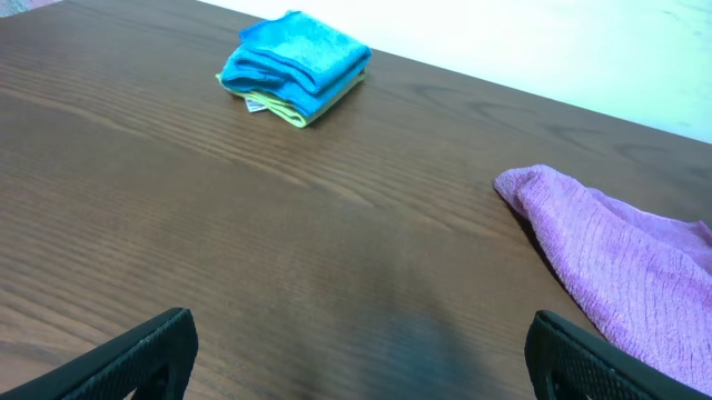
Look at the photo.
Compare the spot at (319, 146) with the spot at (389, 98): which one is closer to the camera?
spot at (319, 146)
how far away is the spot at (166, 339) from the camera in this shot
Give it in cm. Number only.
8.2
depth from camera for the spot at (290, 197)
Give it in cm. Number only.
31.4
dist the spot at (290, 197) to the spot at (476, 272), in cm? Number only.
16.7
